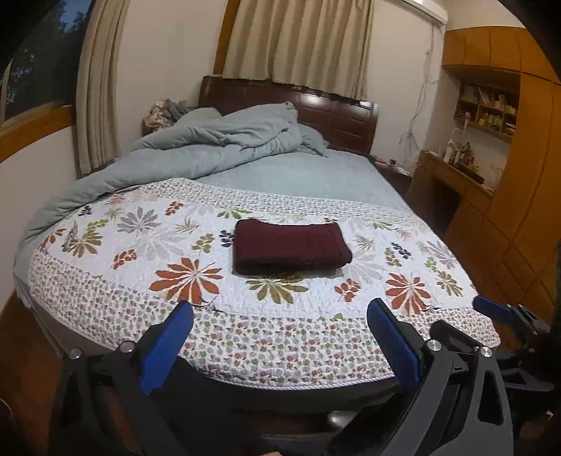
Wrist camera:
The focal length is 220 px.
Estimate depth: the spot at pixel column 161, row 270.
0.484 m
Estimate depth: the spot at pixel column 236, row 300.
0.471 m
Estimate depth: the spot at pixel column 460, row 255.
1.499 m
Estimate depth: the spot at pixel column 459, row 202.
1.638 m
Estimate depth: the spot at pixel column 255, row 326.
0.429 m
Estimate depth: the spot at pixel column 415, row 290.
0.560 m
